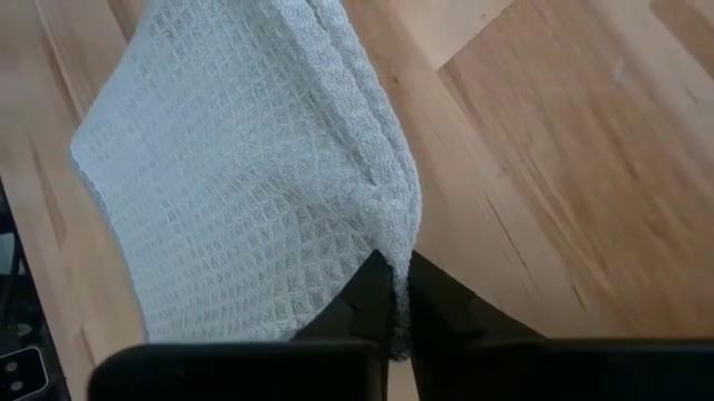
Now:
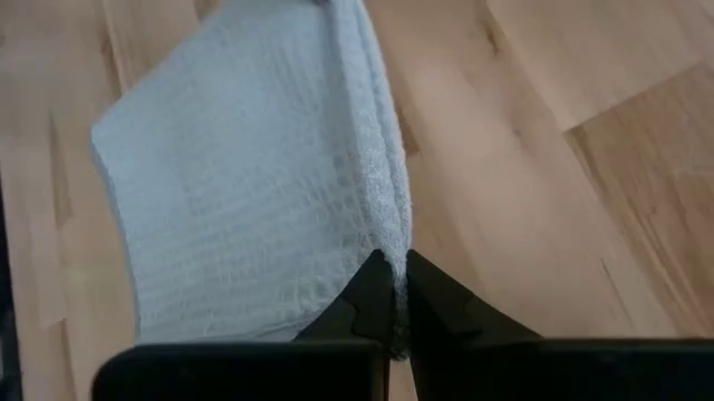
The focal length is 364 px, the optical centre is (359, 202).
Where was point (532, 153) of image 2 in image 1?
[412, 98]
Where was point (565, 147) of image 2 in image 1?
[439, 85]
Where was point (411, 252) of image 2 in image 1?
on the gripper
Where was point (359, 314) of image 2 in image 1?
on the gripper
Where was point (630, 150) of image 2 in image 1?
[500, 76]
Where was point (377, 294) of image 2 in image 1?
on the gripper
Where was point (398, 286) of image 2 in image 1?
on the gripper
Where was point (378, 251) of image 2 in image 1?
on the gripper
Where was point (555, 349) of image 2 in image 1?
on the gripper
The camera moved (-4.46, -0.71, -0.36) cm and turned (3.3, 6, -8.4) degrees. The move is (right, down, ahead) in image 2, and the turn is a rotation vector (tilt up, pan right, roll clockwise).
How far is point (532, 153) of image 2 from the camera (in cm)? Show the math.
Same point in image 1: (412, 98)
Lens distortion: small
Without the rotation = (412, 98) rotated by (-3.3, -6, 8.4) degrees = (386, 127)
Shift in x = 386 - 532 = -146 px
Pixels from centre = 386 - 359 = 27 px
Depth = (focal length * move right - pixels from centre * move ahead) / shift = (364 * (-4.46) - 27 * (-0.36)) / (-146) = (-1623.44 - (-9.72)) / (-146) = -1613.72 / (-146) = 11.1 cm
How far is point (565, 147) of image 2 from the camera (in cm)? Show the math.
Same point in image 1: (439, 85)
Lens distortion: small
Without the rotation = (439, 85) rotated by (-3.3, -6, 8.4) degrees = (413, 119)
Shift in x = 413 - 565 = -152 px
Pixels from centre = 413 - 359 = 54 px
Depth = (focal length * move right - pixels from centre * move ahead) / shift = (364 * (-4.46) - 54 * (-0.36)) / (-152) = (-1623.44 - (-19.44)) / (-152) = -1604 / (-152) = 10.6 cm
